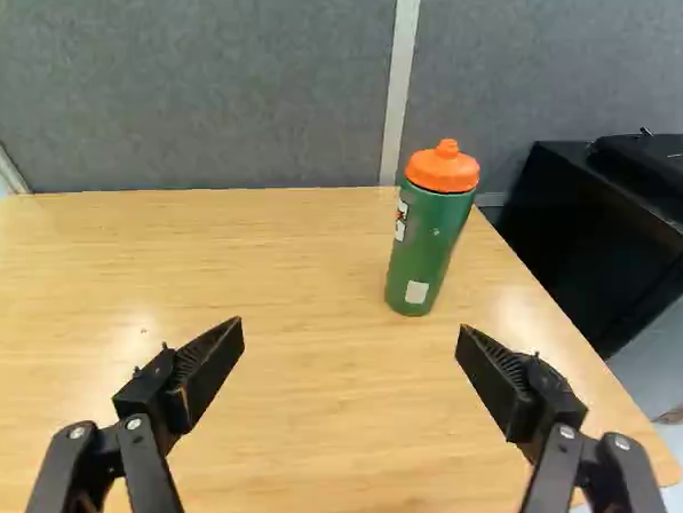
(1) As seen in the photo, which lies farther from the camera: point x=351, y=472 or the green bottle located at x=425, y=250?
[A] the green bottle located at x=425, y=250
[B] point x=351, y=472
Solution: A
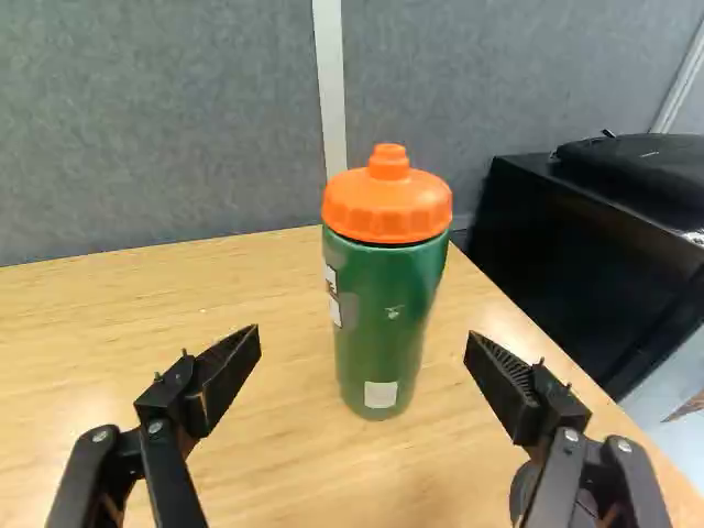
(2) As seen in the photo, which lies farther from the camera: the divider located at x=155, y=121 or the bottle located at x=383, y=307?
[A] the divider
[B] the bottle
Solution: A
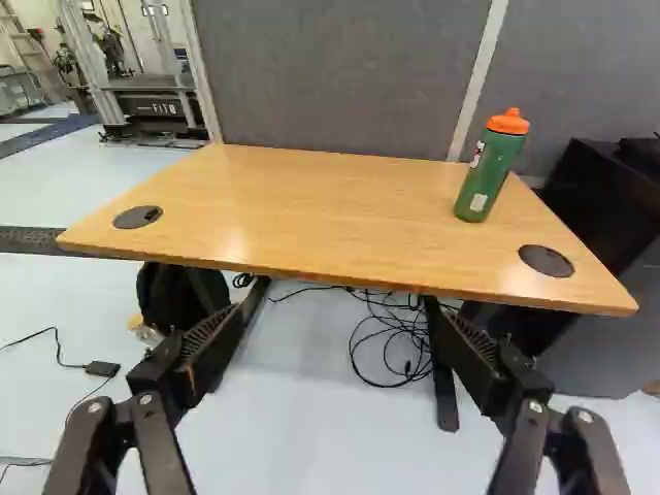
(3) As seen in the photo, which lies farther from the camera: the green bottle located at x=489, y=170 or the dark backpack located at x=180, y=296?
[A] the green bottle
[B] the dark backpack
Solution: B
